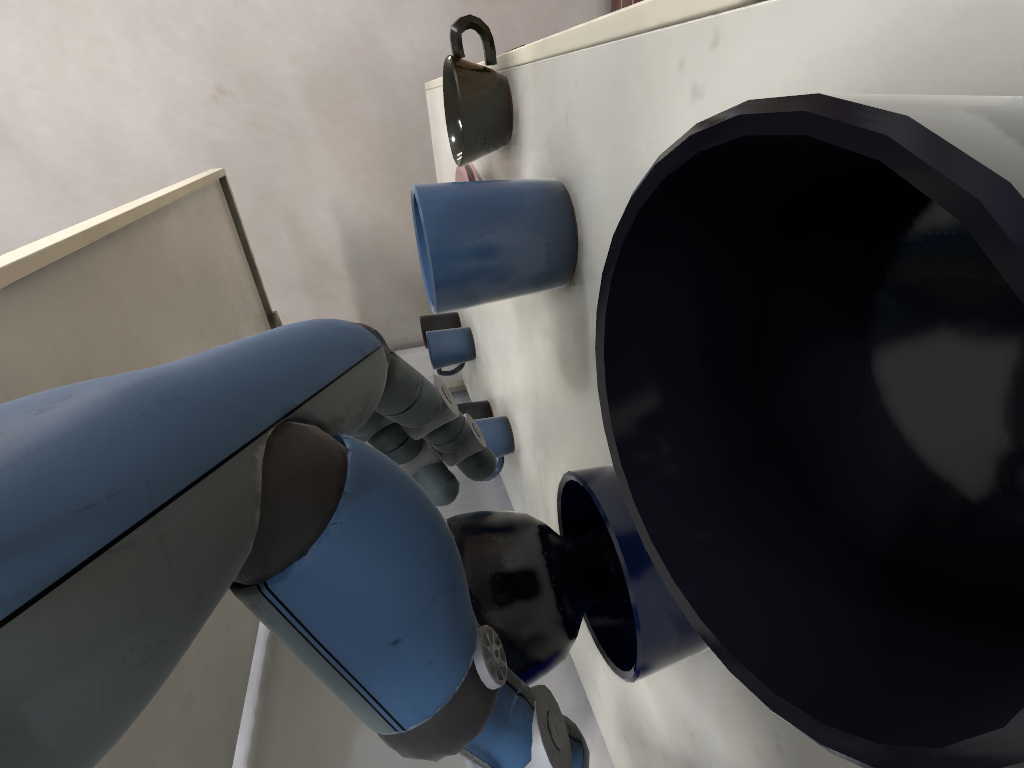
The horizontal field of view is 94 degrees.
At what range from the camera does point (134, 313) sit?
49.1cm

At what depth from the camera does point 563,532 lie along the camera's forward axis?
316 mm

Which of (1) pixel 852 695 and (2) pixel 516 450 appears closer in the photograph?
(1) pixel 852 695

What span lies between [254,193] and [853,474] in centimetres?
130.3

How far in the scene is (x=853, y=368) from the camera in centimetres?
13.3

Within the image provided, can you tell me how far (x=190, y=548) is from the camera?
0.078 m

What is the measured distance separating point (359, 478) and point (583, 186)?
0.822 ft

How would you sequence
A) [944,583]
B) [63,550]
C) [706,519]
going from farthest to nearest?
1. [706,519]
2. [944,583]
3. [63,550]

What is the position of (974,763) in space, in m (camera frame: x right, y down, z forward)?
(0.061, 0.050, 0.063)

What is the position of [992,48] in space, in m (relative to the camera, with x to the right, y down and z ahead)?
(0.099, -0.069, 0.098)

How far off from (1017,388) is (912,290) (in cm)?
2.9

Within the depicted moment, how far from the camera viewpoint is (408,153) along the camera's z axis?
117.1cm

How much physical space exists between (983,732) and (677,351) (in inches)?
4.54

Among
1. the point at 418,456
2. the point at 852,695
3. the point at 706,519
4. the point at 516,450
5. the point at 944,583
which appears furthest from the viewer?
the point at 516,450

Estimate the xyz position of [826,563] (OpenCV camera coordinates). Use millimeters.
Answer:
(92, 52, 139)

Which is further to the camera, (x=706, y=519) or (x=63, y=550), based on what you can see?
(x=706, y=519)

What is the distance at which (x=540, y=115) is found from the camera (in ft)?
1.138

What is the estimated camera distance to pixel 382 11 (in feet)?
3.368

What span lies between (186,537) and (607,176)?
25.9cm

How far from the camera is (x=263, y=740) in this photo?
1.799ft

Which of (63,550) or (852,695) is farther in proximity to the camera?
(852,695)

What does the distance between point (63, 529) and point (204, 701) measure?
1.877 ft

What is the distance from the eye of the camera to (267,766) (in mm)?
526
